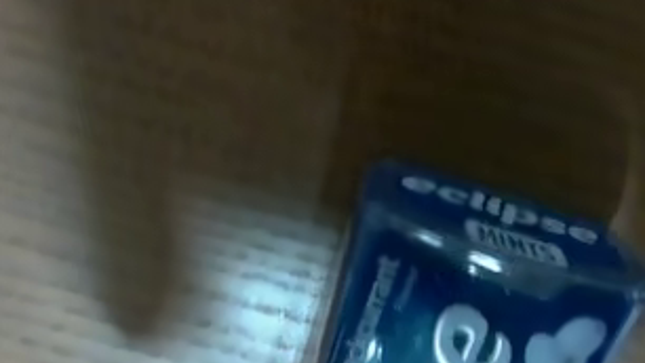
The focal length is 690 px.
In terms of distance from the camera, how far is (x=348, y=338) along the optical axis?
8.8cm

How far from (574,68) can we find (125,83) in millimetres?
64

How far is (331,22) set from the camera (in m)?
0.098

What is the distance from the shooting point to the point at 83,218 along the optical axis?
110 mm

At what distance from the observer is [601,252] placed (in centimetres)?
8.9

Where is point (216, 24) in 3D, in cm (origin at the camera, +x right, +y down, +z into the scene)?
(-1.5, -2.2, 9.9)

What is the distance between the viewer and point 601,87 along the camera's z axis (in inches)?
3.81

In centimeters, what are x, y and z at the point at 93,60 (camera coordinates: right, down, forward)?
(-3.3, -1.7, 10.2)

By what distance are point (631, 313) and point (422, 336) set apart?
26mm

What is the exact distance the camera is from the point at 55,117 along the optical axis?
0.106 metres

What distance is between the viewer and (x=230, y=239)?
0.109m

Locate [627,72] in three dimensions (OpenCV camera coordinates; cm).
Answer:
(4.3, -1.5, 9.6)

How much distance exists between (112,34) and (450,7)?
48 mm

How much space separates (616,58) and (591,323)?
3.8 cm

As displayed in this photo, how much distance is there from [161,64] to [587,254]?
0.065 metres

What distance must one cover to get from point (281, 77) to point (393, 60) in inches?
0.64

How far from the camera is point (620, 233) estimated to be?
10.3 centimetres

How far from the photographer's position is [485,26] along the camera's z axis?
9.6 cm
